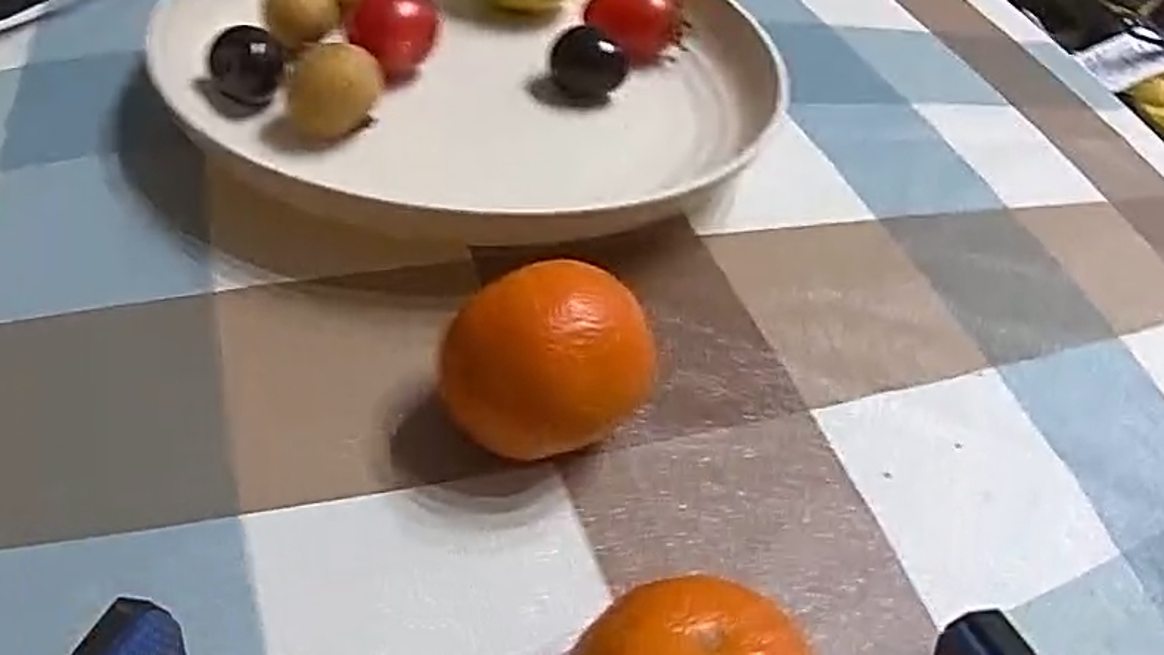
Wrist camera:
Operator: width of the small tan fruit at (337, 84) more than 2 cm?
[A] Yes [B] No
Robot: A
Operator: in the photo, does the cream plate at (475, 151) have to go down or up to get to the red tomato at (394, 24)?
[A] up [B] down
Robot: A
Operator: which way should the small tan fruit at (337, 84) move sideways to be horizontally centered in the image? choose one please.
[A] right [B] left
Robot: A
